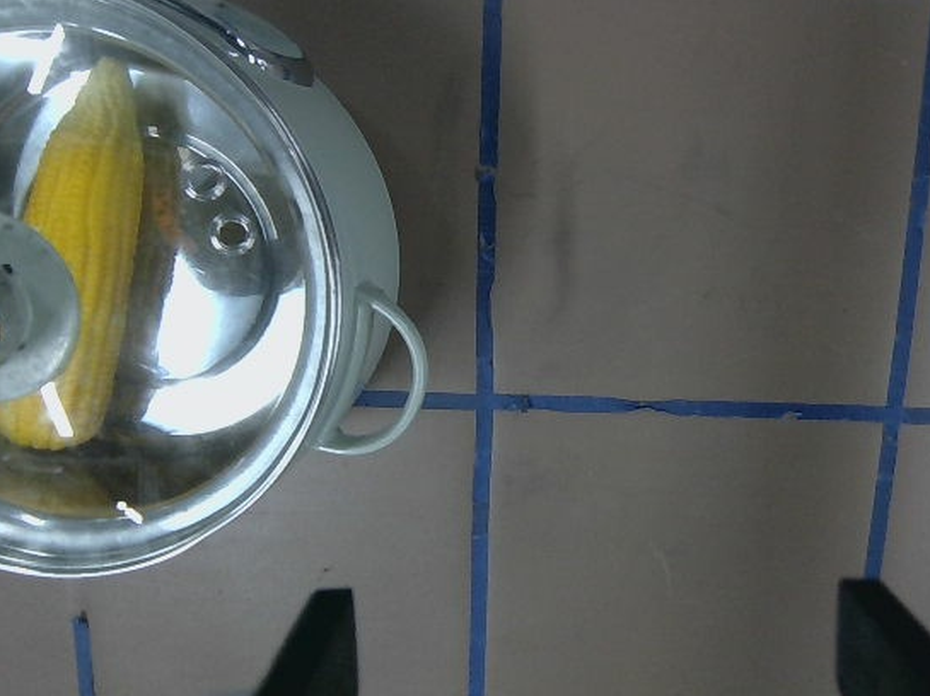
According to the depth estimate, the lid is 395 mm from the camera.
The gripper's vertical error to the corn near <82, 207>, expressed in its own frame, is 88 mm up.
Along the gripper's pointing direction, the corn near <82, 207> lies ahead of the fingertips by 197 mm.
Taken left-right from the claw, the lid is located 200 mm to the left.
